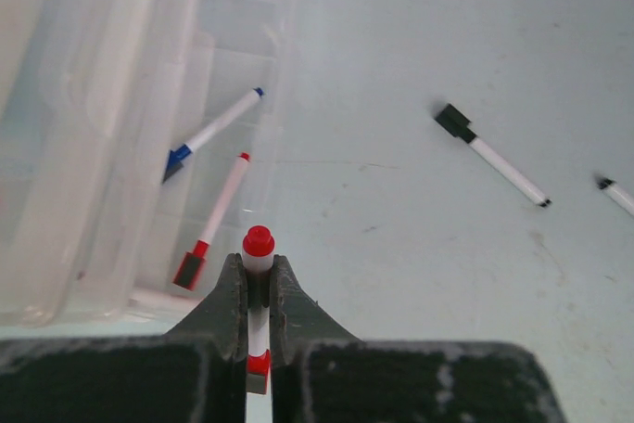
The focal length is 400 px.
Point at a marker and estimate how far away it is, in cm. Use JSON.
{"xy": [450, 119], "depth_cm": 30.3}
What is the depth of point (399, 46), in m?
0.329
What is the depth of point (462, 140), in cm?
30.9
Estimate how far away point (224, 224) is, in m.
0.296
